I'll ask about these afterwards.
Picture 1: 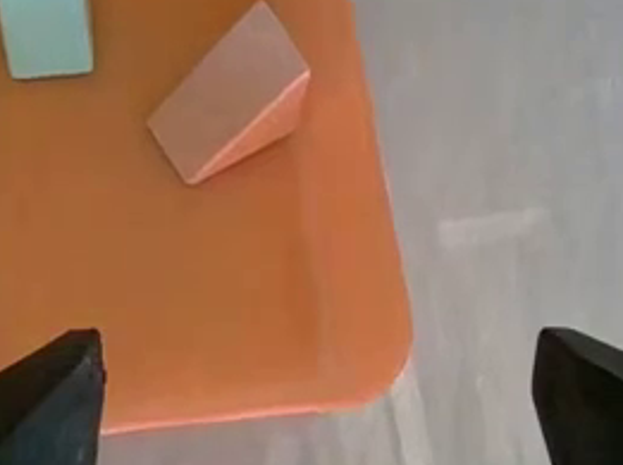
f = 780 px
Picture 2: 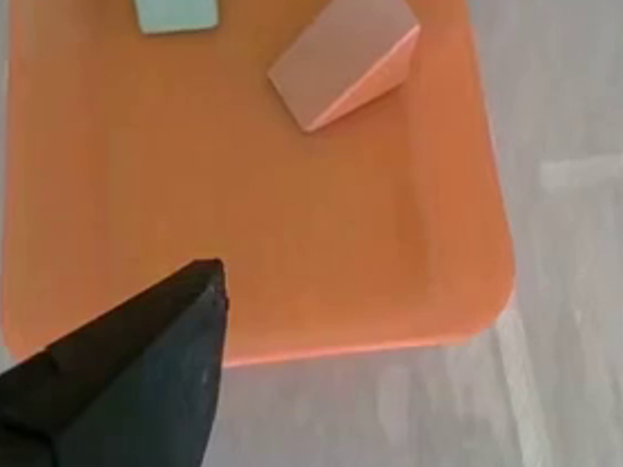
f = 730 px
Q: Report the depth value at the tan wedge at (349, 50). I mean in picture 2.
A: Approx. 9.6 in.
